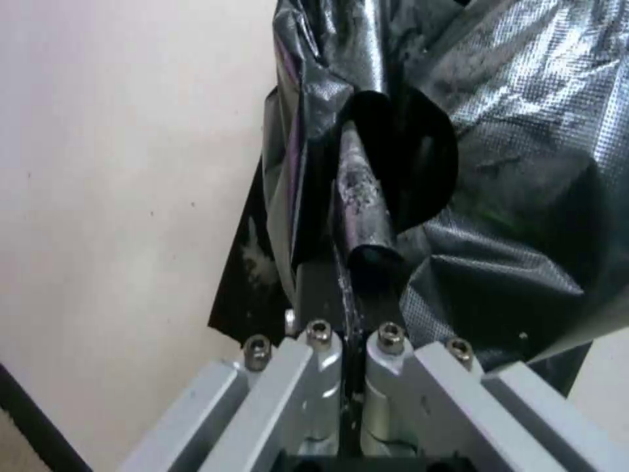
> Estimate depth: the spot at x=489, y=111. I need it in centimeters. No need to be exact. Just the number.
13
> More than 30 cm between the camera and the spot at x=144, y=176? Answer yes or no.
Yes
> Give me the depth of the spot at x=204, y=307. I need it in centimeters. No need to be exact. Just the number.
43
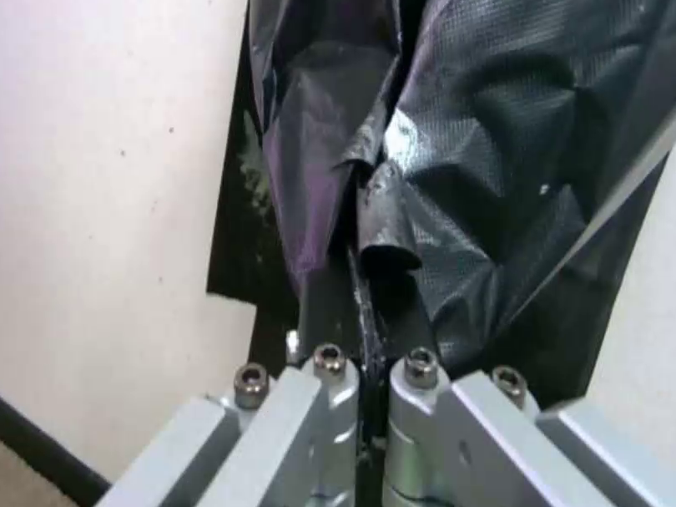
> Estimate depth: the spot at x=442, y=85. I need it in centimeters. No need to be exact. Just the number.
14
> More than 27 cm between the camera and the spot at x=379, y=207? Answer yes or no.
No
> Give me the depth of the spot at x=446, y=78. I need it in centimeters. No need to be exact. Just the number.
14
